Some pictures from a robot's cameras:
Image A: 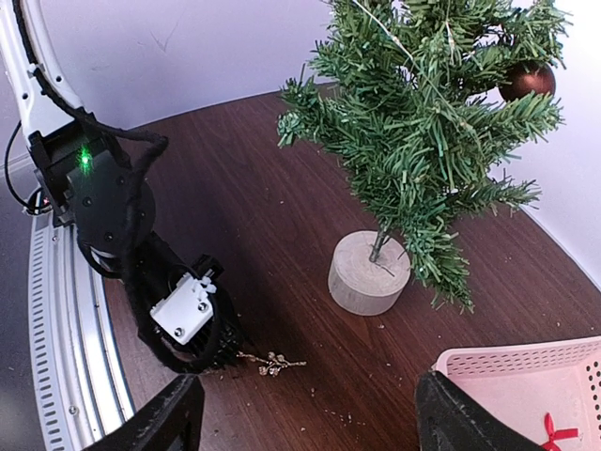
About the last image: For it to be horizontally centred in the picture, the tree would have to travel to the left.
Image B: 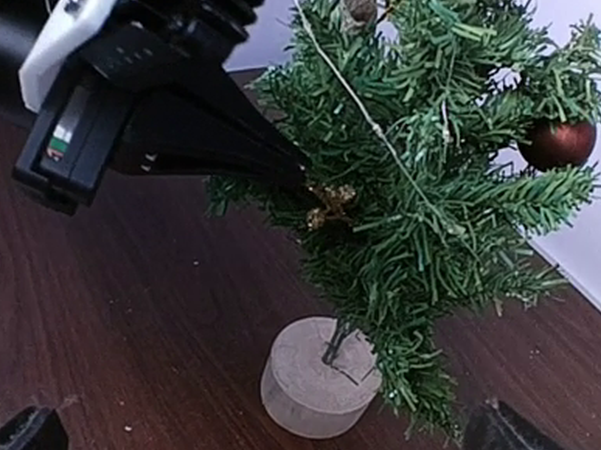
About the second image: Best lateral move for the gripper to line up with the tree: right.
